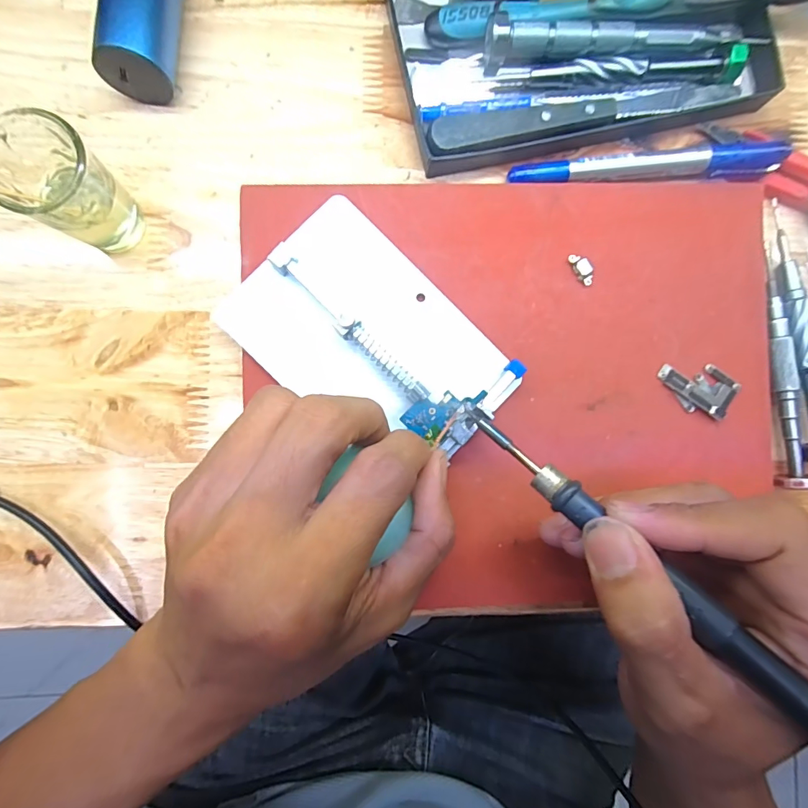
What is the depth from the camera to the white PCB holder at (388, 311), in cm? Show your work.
Opposite edges: (297, 229), (492, 416)
Physical size parallel to the image plane ~ 11.9 cm
Size in pixels = sqrt((492 - 297)**2 + (416 - 229)**2) = 270 px
Focal length ~ 420 px
Depth = focal length * physical size / size in pixels = 420 * 11.9 / 270 = 18.5 cm
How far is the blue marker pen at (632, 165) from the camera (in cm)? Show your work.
Opposite edges: (515, 166), (785, 161)
Physical size parallel to the image plane ~ 12.6 cm
Size in pixels = sqrt((785 - 515)**2 + (166 - 161)**2) = 270 px
Depth = focal length * physical size / size in pixels = 420 * 12.6 / 270 = 19.6 cm
